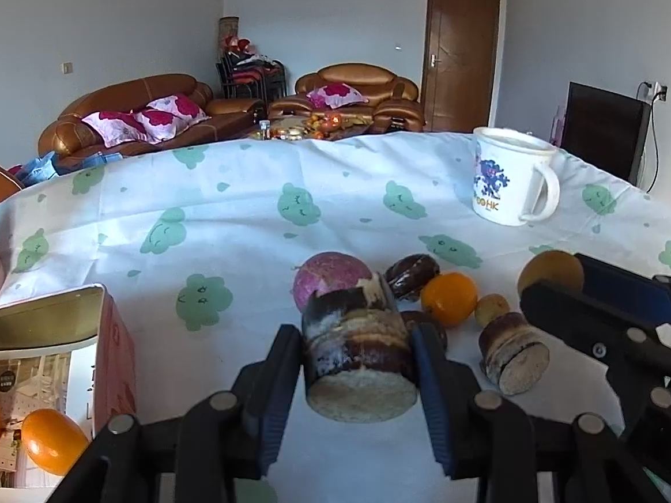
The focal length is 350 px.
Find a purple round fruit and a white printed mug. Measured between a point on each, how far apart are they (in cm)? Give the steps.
Purple round fruit: at (329, 270), depth ≈ 20.8 cm
White printed mug: at (511, 161), depth ≈ 33.8 cm
Gap in the image plane ≈ 20.6 cm
Depth gap = 33.8 − 20.8 = 13.0 cm
Distance = √(gap in the image plane² + depth gap²) = √(20.6² + 13.0²) = 24.4 cm
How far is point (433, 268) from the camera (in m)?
0.240
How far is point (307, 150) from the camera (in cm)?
41.0
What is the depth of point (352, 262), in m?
0.217
